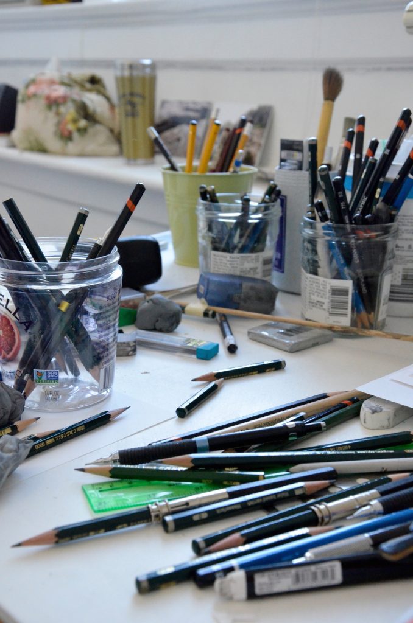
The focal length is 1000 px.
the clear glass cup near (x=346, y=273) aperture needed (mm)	85
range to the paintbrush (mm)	1066
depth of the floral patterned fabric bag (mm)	1721
